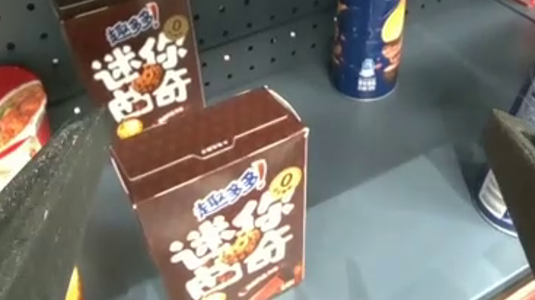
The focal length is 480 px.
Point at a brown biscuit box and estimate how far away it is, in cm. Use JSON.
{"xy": [212, 168], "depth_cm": 21.3}
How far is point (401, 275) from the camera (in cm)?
34.0
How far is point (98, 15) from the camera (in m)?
0.318
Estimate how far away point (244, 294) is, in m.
0.301
